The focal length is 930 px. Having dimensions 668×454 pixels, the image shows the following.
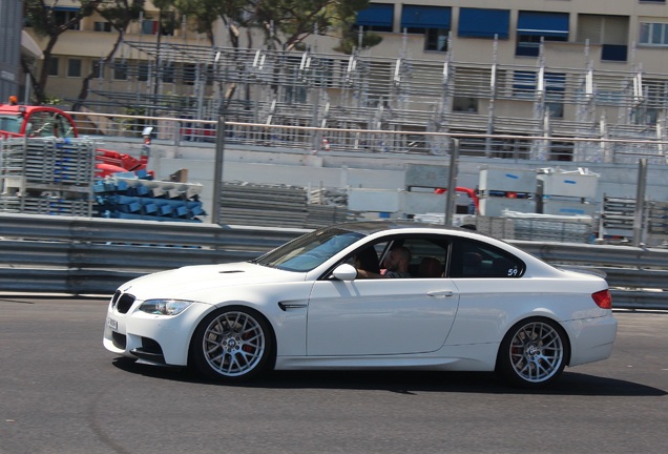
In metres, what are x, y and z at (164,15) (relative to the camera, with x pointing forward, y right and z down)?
(51.69, -9.38, -11.70)

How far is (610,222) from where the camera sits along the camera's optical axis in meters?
13.4

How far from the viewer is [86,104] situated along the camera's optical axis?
38.6 m

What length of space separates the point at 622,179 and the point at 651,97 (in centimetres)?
2736

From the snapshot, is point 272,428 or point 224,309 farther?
point 224,309

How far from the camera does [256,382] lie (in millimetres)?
7488

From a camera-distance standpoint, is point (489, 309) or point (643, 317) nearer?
point (489, 309)

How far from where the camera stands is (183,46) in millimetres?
40844

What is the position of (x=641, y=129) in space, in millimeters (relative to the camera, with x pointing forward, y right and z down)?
(36281, 11922, -3770)

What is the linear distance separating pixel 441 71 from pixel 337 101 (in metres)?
6.44

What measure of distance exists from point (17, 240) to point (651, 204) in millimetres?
8645

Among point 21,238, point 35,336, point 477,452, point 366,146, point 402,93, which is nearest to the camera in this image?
point 477,452

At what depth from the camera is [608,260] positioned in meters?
13.2

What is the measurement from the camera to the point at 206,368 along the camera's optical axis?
7.24 metres

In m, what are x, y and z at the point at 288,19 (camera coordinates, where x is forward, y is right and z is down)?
(45.81, -2.24, -10.16)

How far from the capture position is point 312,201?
1294 centimetres

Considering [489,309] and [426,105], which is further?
[426,105]

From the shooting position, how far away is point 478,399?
746cm

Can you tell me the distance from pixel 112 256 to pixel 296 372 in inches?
186

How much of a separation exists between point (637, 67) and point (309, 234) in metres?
37.8

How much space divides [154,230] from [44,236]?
1370 mm

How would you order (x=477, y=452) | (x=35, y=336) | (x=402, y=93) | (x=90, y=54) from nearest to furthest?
(x=477, y=452), (x=35, y=336), (x=402, y=93), (x=90, y=54)

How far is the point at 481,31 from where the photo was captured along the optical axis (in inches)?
2029
